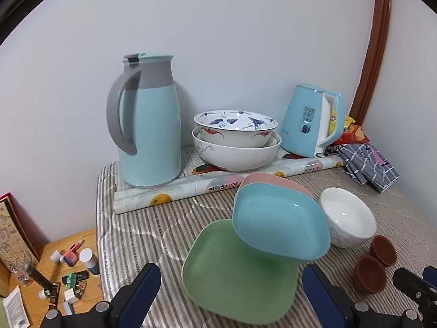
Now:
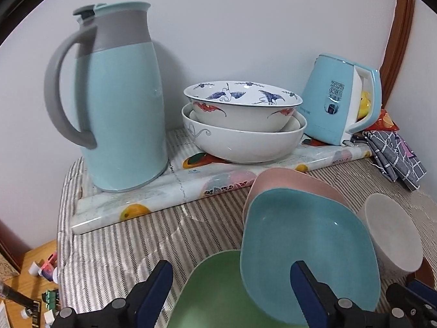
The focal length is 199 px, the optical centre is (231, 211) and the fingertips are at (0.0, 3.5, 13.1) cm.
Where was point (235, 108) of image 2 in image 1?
[230, 132]
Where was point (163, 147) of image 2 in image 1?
[179, 159]
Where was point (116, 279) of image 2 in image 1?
[147, 242]
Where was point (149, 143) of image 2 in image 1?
[170, 154]
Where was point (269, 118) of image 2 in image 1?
[253, 138]
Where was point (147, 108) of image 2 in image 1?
[170, 130]
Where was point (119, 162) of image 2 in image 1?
[150, 166]
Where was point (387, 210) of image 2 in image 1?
[342, 198]
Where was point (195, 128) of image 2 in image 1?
[202, 145]
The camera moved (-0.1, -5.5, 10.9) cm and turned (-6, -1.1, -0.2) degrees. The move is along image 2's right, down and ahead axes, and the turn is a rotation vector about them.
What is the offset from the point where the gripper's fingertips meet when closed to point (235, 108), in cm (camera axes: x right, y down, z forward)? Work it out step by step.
Same point in image 1: (230, 132)
Lens distortion: too large to triangulate
Estimated depth ≈ 21.0 cm
Right of the camera ≈ 0.5 cm
Down from the camera ≈ -12.1 cm
From the fingertips = (right, down, depth) - fingertips = (0.5, -12.1, 21.0) - (0.0, 3.5, 13.1) = (0.5, -15.6, 7.9) cm
Is that point where the fingertips would close? no
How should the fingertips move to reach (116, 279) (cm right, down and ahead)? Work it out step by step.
Same point in image 1: (147, 242)
Lens distortion: too large to triangulate
Estimated depth ≈ 17.3 cm
Right of the camera ≈ -12.0 cm
Down from the camera ≈ 7.1 cm
From the fingertips = (right, down, depth) - fingertips = (-12.0, 7.1, 17.3) - (0.0, 3.5, 13.1) = (-12.0, 3.6, 4.2) cm
Is that point where the fingertips would close? no
